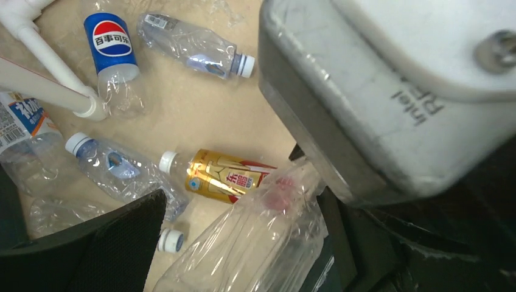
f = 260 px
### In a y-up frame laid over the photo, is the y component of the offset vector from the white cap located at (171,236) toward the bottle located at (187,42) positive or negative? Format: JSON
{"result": "positive"}

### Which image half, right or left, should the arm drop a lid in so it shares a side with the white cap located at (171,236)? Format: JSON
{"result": "left"}

